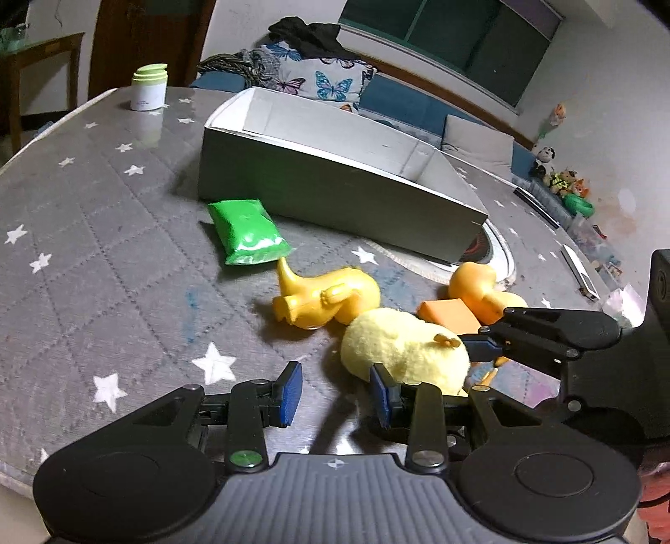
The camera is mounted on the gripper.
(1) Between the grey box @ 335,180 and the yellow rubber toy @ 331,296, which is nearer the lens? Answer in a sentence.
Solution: Weighing the yellow rubber toy @ 331,296 against the grey box @ 335,180 for camera distance, the nearer is the yellow rubber toy.
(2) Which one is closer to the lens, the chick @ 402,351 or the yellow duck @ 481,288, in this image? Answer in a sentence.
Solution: The nearer to the camera, of the chick @ 402,351 and the yellow duck @ 481,288, is the chick.
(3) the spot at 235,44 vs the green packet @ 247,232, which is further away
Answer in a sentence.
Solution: Of the spot at 235,44 and the green packet @ 247,232, the camera is farther from the spot at 235,44.
